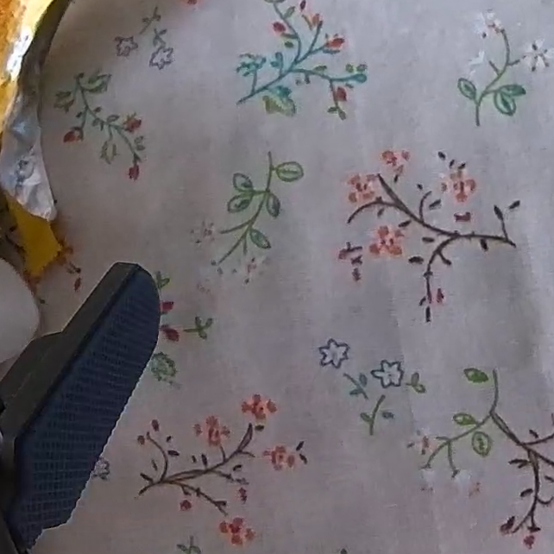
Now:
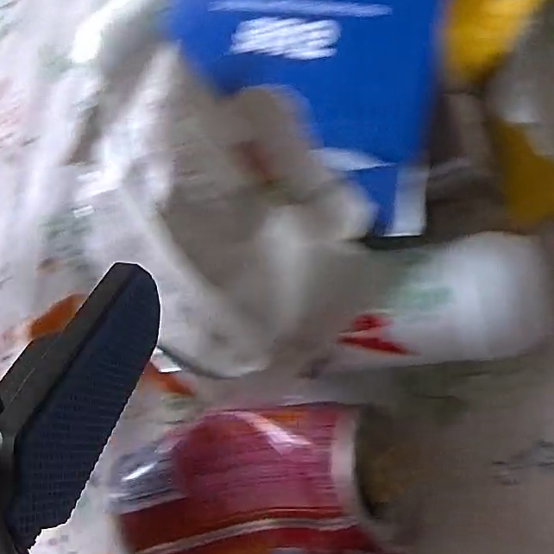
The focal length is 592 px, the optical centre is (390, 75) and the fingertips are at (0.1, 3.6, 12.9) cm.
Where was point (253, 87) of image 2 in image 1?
out of view
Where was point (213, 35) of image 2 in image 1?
out of view
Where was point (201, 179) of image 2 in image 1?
out of view
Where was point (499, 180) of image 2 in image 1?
[15, 239]
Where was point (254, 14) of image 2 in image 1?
out of view
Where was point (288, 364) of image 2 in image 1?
out of view
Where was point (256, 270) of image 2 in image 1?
out of view
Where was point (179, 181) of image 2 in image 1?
out of view
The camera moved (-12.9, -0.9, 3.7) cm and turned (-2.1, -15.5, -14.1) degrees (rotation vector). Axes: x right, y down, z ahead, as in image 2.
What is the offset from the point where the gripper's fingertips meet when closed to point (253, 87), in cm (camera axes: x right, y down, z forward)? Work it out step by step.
Same point in image 1: out of view, so can't triangulate
Depth by eye ~ 15.3 cm
Right of the camera = (x - centre x) * depth / focal length = (253 - 390) * 15.3 / 592 = -3.5 cm
Down from the camera = (y - centre y) * depth / focal length = (87 - 75) * 15.3 / 592 = 0.3 cm
Offset = (right, down, depth) - fingertips = (-3.5, 0.3, 15.3) - (0.1, 3.6, 12.9) = (-3.6, -3.3, 2.4) cm
Between the fingers? no
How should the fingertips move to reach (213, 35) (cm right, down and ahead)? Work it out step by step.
Same point in image 1: out of view, so can't triangulate
Depth by eye ~ 15.7 cm
Right of the camera ~ -4.9 cm
Down from the camera ~ -1.1 cm
Offset = (right, down, depth) - fingertips = (-4.9, -1.1, 15.7) - (0.1, 3.6, 12.9) = (-5.0, -4.7, 2.8) cm
Between the fingers? no
